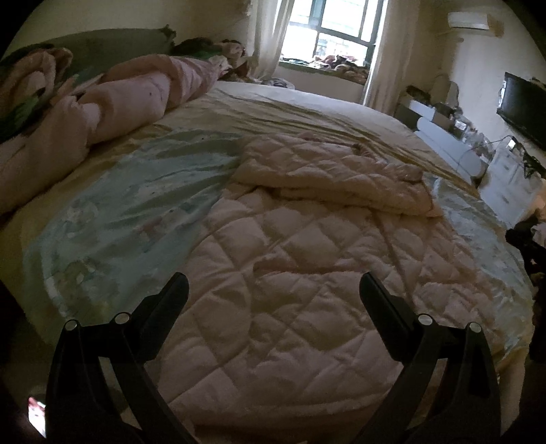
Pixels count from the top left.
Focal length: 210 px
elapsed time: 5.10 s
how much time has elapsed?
5.10 s
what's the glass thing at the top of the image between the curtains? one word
Window
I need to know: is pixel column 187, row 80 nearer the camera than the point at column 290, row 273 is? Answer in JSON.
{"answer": false}
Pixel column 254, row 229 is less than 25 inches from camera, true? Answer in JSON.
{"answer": true}
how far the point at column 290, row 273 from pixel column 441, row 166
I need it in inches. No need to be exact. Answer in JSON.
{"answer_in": 40}
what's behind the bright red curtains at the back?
The curtains are actually pale or white, not red, and there's a window between them.
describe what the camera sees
A bedroom with a bed covered in rumpled sheets, a rolled pinkish bedding bundle on the left, a window with pale curtains at the back, and dark gripper fingers in the foreground.
